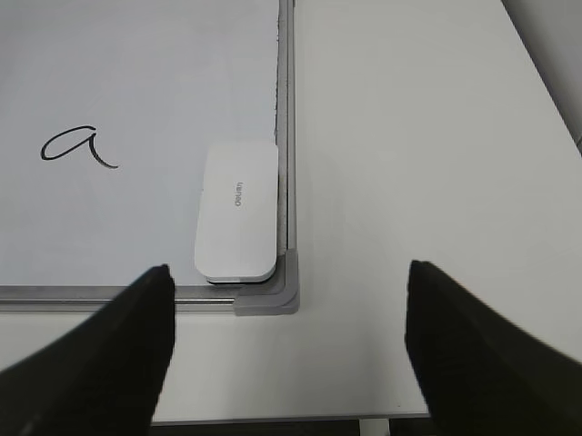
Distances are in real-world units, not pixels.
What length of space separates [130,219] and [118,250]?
0.029 m

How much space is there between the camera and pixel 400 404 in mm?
280

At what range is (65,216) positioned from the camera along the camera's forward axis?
1.195ft

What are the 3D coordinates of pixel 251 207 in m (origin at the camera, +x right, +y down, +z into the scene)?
(-0.033, 0.005, 0.348)

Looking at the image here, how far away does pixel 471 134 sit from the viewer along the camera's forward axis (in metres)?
0.420

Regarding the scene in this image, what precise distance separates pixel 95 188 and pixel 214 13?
0.911 feet

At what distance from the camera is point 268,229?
0.335 m

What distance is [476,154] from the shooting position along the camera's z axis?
40.5 cm

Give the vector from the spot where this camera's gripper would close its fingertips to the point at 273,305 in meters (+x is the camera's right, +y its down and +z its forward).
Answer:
(-0.012, 0.046, 0.186)

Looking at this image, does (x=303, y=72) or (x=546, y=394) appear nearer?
(x=546, y=394)

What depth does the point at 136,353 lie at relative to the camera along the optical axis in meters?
0.094

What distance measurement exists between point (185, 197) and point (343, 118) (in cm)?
17.0

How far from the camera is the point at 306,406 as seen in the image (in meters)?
0.280

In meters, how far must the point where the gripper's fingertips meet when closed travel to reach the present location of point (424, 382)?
0.040

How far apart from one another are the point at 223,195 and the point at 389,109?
7.69 inches

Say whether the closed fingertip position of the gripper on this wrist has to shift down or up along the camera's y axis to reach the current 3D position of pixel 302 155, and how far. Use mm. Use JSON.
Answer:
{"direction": "up", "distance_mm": 67}

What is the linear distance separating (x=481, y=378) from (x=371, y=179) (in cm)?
31.8

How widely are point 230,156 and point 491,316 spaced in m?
0.311

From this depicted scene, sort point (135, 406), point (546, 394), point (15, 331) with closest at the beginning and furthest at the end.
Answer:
point (546, 394)
point (135, 406)
point (15, 331)

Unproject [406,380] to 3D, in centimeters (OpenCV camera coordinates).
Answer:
(7.3, 11.5, 28.9)

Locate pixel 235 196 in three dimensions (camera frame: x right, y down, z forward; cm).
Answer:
(-4.5, -0.4, 35.3)

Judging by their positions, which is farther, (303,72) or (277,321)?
(303,72)

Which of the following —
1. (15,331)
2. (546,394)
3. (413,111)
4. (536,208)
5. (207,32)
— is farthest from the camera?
(207,32)

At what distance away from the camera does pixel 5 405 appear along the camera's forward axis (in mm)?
63

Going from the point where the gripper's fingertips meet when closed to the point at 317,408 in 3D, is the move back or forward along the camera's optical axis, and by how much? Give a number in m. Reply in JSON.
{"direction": "forward", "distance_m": 0.159}

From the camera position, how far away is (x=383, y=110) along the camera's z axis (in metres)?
0.441

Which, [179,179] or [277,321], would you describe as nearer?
[277,321]
